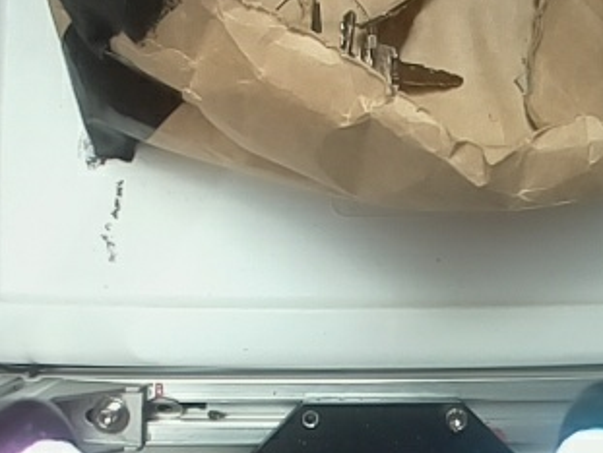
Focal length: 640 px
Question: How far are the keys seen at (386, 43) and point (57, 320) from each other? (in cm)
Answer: 19.2 centimeters.

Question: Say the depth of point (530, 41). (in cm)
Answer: 28.7 centimeters.

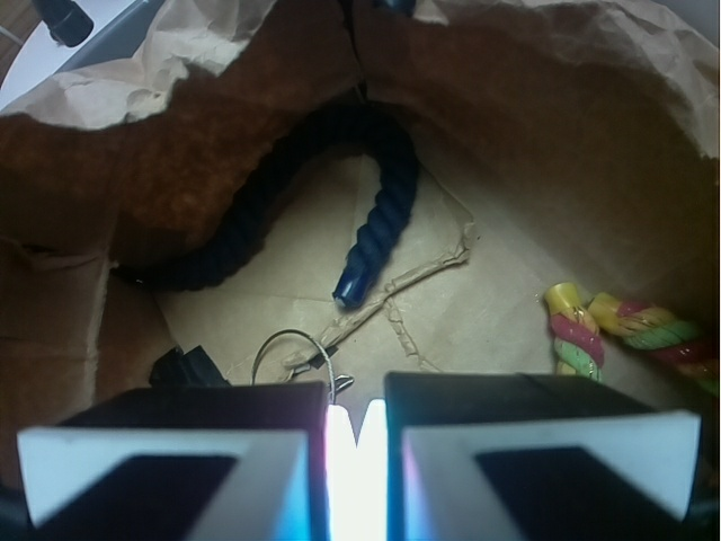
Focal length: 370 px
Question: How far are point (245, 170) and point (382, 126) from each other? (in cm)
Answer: 7.1 centimeters.

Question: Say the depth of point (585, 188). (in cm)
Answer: 14.2 centimeters.

